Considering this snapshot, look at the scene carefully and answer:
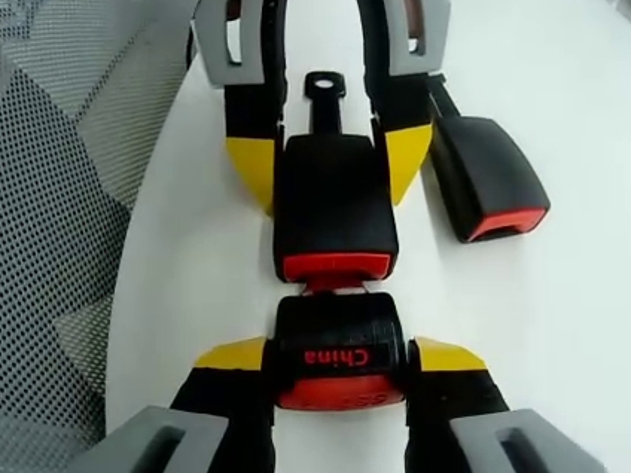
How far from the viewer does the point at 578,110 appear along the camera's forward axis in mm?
220

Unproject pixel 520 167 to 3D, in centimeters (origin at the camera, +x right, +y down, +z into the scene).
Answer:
(10.9, -3.5, 14.1)

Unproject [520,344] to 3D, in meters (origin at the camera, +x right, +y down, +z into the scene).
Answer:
(0.103, 0.057, 0.130)

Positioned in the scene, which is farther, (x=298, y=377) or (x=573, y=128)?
(x=573, y=128)

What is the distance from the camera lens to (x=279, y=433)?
115mm

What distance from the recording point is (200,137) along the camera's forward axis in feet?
0.62

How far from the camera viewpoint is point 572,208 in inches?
6.64

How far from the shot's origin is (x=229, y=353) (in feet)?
0.32

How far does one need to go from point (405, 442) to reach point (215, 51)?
177 mm

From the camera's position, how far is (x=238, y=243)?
0.16 meters

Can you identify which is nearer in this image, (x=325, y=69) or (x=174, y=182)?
(x=174, y=182)

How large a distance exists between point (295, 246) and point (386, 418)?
0.08m

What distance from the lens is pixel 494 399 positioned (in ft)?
0.22

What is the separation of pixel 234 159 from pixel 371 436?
133mm

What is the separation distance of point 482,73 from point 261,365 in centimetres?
28.5

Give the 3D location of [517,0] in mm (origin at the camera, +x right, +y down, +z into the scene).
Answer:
(312, -360, 311)

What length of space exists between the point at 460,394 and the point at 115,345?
0.15 m

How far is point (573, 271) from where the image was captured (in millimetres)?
147

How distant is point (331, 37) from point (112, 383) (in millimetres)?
304

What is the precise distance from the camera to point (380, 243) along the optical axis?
0.12 m

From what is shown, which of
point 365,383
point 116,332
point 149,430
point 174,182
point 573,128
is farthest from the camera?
point 573,128

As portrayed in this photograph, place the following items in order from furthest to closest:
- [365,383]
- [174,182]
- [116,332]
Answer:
[174,182] > [116,332] > [365,383]
